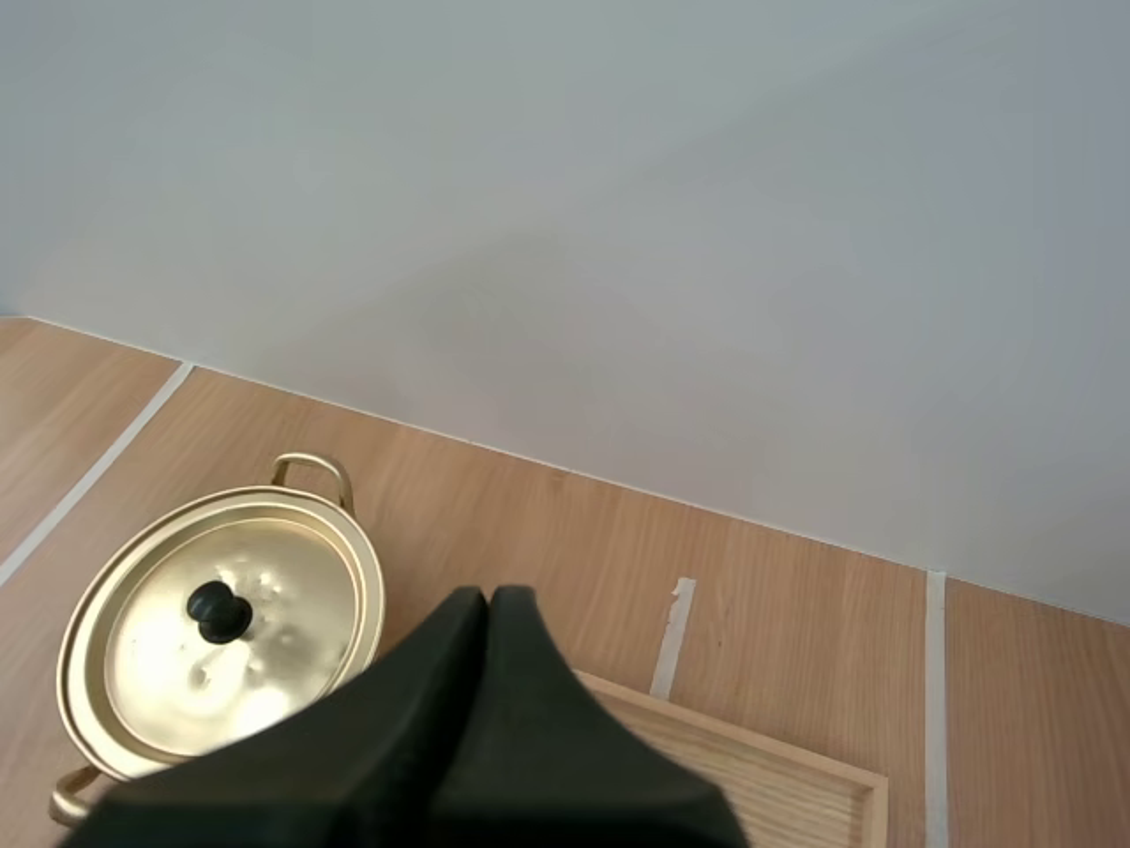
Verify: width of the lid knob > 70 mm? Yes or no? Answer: No
